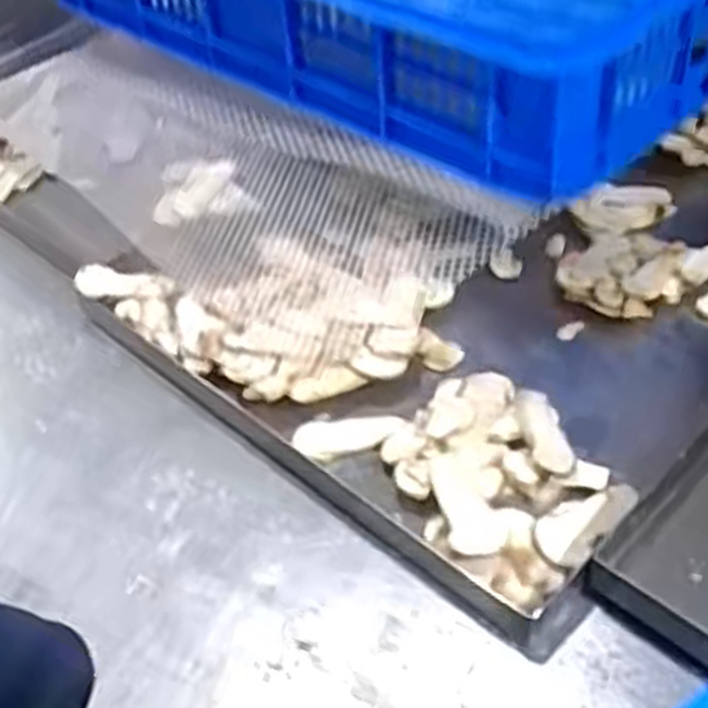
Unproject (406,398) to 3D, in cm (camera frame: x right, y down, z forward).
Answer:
(3.4, 2.8, 63.5)

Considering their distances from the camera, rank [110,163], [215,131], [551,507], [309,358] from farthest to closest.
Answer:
1. [110,163]
2. [215,131]
3. [309,358]
4. [551,507]

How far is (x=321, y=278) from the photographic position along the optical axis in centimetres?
69.0

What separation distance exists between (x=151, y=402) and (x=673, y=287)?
0.36 meters

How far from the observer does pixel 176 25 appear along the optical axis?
0.79m

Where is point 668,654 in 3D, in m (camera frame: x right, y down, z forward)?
(0.160, 0.152, 0.508)

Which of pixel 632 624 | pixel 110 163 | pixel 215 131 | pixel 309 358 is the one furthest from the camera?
pixel 110 163

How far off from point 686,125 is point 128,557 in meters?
0.50

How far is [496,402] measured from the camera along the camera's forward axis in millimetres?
614

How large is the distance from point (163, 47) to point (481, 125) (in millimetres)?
329

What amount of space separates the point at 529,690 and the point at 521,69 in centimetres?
34.7

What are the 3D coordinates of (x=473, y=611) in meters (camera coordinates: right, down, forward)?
(0.064, 0.139, 0.539)

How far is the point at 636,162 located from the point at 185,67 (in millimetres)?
372

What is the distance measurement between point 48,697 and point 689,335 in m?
0.46

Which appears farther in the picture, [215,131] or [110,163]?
[110,163]

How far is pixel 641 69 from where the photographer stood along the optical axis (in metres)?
0.68

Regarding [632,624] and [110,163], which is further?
[110,163]

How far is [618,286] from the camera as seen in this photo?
2.193 ft

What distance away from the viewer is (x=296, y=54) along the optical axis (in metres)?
0.71

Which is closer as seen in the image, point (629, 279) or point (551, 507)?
point (551, 507)

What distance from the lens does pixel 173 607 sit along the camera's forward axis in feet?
1.85

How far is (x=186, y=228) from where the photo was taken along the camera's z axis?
74.9 centimetres

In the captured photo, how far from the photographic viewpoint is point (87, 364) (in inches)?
27.71
